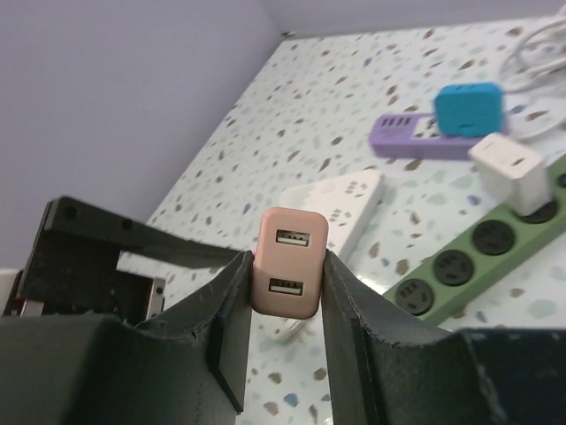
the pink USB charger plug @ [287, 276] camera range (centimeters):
12.4
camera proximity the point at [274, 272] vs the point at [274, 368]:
point at [274, 272]
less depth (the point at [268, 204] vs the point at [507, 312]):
point at [507, 312]
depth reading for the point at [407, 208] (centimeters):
41.1
